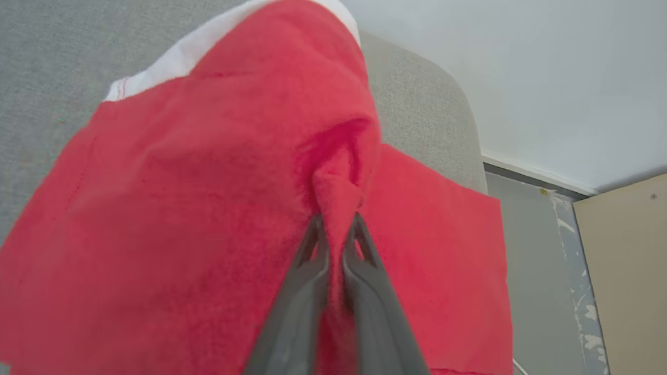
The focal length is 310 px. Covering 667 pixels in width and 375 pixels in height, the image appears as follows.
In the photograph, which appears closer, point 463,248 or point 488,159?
point 463,248

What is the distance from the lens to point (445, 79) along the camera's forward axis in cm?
38.7

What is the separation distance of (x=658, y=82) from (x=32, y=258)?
841 millimetres

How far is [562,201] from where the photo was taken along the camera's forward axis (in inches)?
36.80

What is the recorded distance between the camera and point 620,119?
1.991ft

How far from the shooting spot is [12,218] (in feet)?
0.504

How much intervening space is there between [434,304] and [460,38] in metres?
0.434

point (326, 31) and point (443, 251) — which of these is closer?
point (326, 31)

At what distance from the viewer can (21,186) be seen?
0.525 feet

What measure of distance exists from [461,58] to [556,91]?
20.7cm

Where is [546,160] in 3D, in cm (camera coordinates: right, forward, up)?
(53.0, 74.5, 6.8)

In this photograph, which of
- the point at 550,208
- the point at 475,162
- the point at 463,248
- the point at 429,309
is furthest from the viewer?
the point at 550,208

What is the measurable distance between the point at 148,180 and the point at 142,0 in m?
0.195

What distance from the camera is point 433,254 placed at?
0.730 ft

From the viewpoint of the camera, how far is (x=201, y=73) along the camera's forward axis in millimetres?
125

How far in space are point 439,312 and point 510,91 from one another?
513 mm

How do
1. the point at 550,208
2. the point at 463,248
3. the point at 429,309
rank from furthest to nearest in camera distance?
the point at 550,208 → the point at 463,248 → the point at 429,309

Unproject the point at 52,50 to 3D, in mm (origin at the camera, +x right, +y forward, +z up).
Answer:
(-172, 195, 84)

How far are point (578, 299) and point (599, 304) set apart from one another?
2.71 inches

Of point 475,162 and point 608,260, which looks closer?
point 475,162

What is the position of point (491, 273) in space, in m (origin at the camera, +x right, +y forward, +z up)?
(0.134, 0.251, -0.073)

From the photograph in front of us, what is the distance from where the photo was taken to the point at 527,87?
0.553 metres

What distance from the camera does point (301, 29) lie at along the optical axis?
0.380 ft
